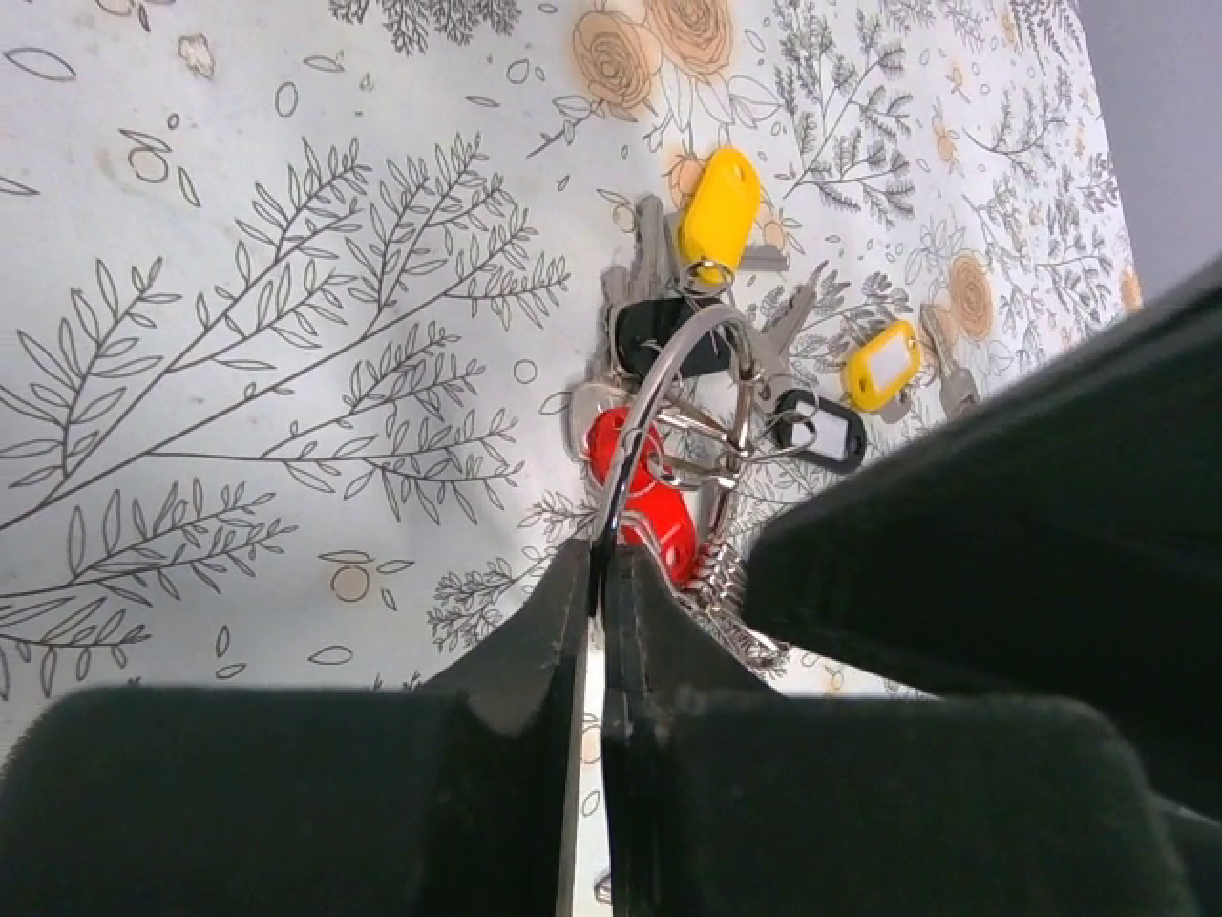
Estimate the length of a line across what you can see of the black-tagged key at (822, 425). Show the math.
Actual size ≈ 2.1 cm
Endpoints: (808, 461), (832, 401)
Apparent size = √((832 − 808)² + (461 − 401)²) = 65 px
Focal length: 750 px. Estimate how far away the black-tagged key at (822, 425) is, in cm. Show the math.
Distance = focal length × actual size ÷ apparent size = 750 × 2.1 ÷ 65 = 24.2 cm
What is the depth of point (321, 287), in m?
0.15
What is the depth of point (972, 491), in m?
0.08
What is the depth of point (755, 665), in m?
0.22
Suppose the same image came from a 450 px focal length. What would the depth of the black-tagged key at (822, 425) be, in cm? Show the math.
Distance = focal length × actual size ÷ apparent size = 450 × 2.1 ÷ 65 = 14.5 cm
